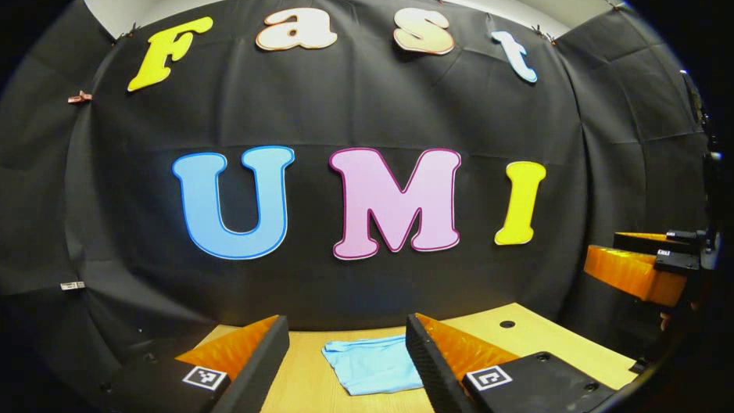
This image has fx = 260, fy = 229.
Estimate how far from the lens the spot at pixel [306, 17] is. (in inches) 21.4 in
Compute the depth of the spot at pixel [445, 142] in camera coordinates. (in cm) 63.6 cm
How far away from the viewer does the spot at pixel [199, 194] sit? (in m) 0.528 m
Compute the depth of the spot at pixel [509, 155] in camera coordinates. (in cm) 67.4 cm
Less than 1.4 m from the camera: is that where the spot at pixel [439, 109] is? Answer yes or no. Yes
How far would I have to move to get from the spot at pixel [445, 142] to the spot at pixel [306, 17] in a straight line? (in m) 0.611 m
